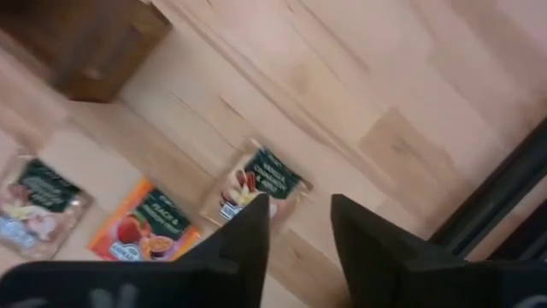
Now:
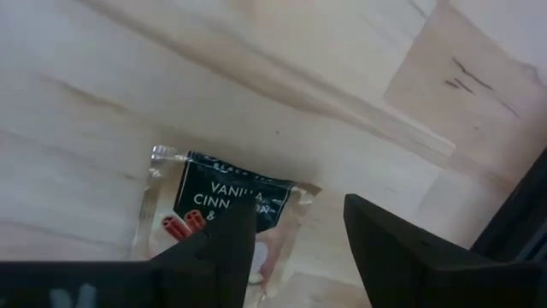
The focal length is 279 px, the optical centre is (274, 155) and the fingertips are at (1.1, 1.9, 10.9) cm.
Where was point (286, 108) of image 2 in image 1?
[308, 137]
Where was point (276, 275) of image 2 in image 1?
[277, 229]
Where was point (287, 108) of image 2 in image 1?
[308, 137]
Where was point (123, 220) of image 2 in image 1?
[221, 162]
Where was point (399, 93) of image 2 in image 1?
[366, 145]
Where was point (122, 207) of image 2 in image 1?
[223, 156]
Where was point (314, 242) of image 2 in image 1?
[303, 217]
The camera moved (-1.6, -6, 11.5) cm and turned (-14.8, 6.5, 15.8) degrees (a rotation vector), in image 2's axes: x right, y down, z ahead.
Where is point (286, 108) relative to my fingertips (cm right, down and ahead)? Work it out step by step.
In image 1: (308, 137)
Lens distortion: small
With the camera's turn undone = (308, 137) rotated by (14.8, -6.5, -15.8) degrees = (261, 58)
Disparity in y = 58 - 108 = -50 px
Pixels from centre = 58 - 155 = -97 px
Depth = (focal length * move down - pixels from centre * move ahead) / disparity = (279 * (-6) - (-97) * 11.5) / (-50) = (-1674 - (-1115.5)) / (-50) = -558.5 / (-50) = 11.2 cm
Right of the camera = (x - centre x) * depth / focal length = (286 - 274) * 11.2 / 279 = 0.5 cm
Down from the camera = (y - centre y) * depth / focal length = (108 - 155) * 11.2 / 279 = -1.9 cm
From the fingertips = (right, down, depth) - fingertips = (0.5, -1.9, 11.2) - (1.1, 1.9, 10.9) = (-0.6, -3.8, 0.3) cm
Between the fingers? no
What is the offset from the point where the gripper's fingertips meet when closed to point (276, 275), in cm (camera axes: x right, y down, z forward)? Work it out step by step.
In image 1: (277, 229)
Lens distortion: small
With the camera's turn undone = (277, 229) rotated by (14.8, -6.5, -15.8) degrees = (256, 157)
Disparity in y = 157 - 275 = -118 px
Pixels from centre = 157 - 155 = 2 px
Depth = (focal length * move down - pixels from centre * move ahead) / disparity = (279 * (-6) - 2 * 11.5) / (-118) = (-1674 - 23) / (-118) = -1697 / (-118) = 14.4 cm
Right of the camera = (x - centre x) * depth / focal length = (276 - 274) * 14.4 / 279 = 0.1 cm
Down from the camera = (y - centre y) * depth / focal length = (275 - 155) * 14.4 / 279 = 6.2 cm
From the fingertips = (right, down, depth) - fingertips = (0.1, 6.2, 14.4) - (1.1, 1.9, 10.9) = (-1.0, 4.3, 3.5) cm
Between the fingers? no
